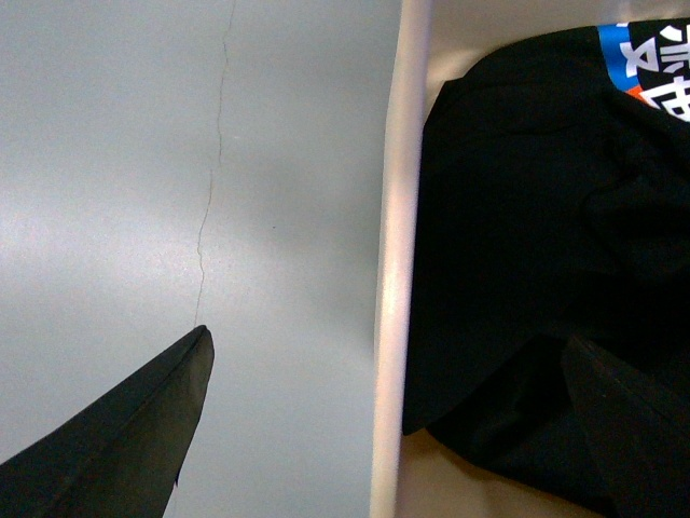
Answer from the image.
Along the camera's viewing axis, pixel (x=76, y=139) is 11 inches out.
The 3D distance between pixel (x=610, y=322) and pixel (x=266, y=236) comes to 8 inches.
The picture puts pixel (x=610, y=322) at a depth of 8 inches.
